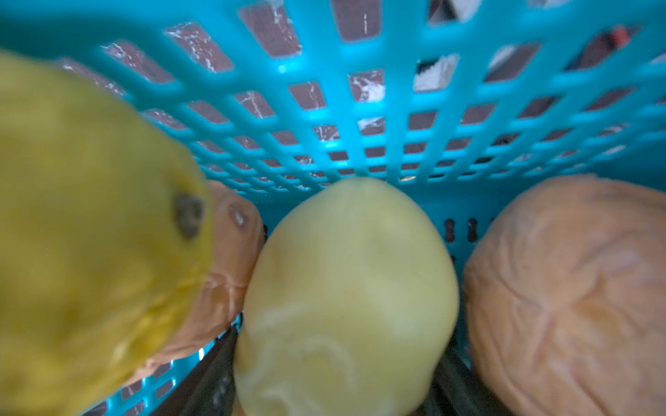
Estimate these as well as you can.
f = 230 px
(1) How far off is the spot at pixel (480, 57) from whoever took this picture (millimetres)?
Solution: I'd say 51 mm.
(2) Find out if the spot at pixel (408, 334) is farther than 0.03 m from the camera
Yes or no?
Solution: yes
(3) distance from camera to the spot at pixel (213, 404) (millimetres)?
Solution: Around 73 mm.
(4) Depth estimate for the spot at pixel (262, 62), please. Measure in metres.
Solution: Roughly 0.053 m.
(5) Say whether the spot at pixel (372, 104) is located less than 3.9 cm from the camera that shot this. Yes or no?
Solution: no
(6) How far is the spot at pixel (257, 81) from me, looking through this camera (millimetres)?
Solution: 58 mm or so.
